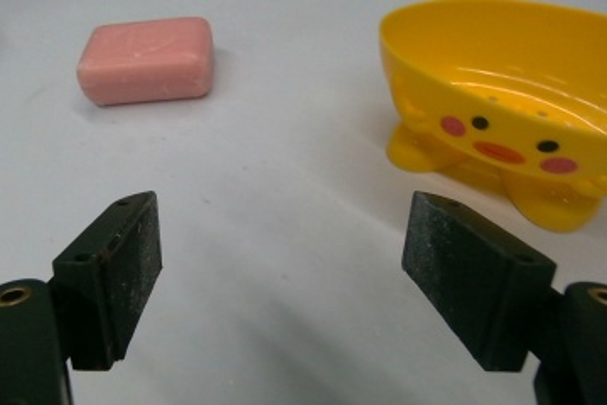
Based on the photo, the length of the pink soap bar is estimated at 8 centimeters.
The range from the camera to the oval orange dish located at <498, 64> is 17 centimeters.
